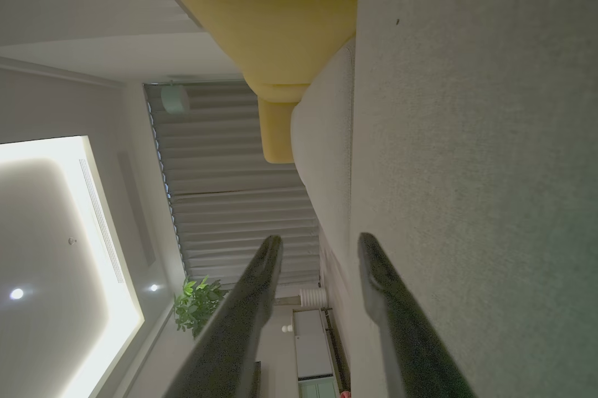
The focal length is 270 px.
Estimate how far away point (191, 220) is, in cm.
390.4
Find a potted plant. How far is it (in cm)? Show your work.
Position in the image: (199, 299)
Opposite edges: (177, 328), (207, 284)
Span in the image = sqrt((207 - 177)**2 + (328 - 284)**2) = 53 px
True span ~ 66.1 cm
Depth = focal length * true span / span in the image = 270 * 66.1 / 53 = 336.7 cm
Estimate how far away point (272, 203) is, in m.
3.929
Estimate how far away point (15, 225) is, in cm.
187.1
